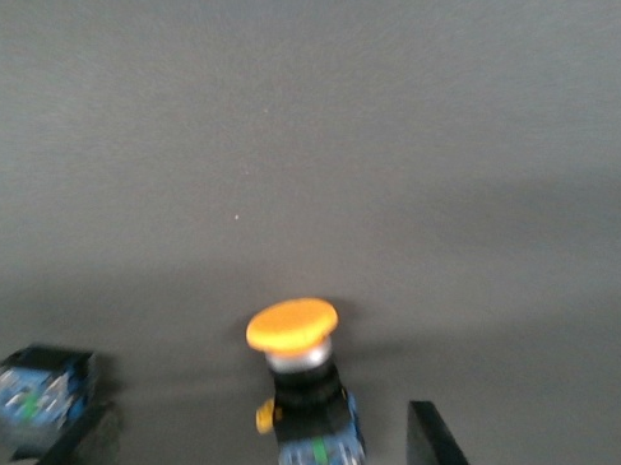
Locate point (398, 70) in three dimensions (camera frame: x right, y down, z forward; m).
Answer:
(0.036, -0.066, 0.205)

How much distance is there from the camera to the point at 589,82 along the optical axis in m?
0.205

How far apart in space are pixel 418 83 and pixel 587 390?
0.516ft

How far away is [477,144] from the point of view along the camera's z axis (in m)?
0.210

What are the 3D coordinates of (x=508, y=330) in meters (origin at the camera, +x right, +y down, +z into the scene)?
(0.088, 0.044, 0.223)

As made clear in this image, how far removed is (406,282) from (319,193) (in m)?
0.055

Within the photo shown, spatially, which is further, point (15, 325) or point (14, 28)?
point (15, 325)

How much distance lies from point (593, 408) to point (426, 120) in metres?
0.152

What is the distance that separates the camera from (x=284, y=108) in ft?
0.685

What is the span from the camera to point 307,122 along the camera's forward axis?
0.210m

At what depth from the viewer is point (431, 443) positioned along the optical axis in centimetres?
12.3

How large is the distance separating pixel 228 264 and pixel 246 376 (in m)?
0.055

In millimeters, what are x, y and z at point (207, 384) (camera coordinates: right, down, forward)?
(-49, 72, 231)

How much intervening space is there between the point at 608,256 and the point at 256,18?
18.0 centimetres

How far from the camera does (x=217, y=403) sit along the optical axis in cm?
23.2

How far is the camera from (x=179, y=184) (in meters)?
0.215

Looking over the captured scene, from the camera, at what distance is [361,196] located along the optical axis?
8.44 inches

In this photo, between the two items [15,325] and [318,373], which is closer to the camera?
[318,373]

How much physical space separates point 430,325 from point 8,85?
0.703 feet

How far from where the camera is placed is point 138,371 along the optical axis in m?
0.230
